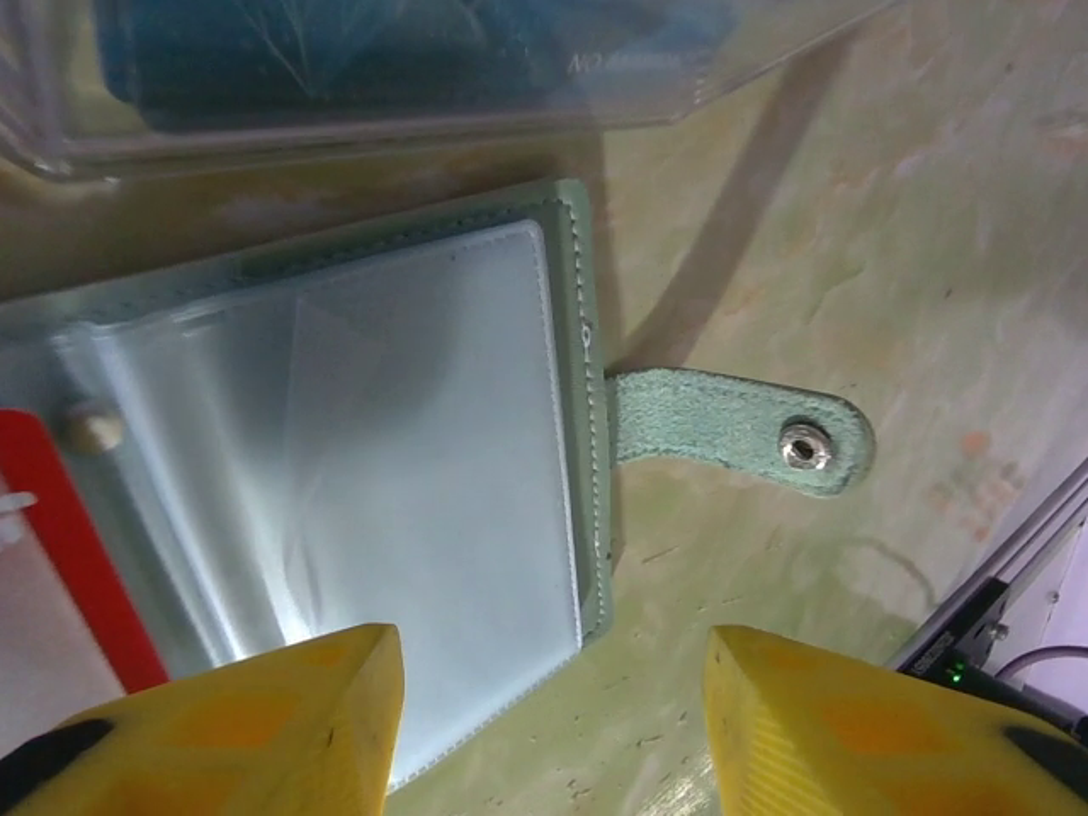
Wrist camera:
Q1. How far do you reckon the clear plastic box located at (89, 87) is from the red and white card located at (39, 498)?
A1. Around 1.8 in

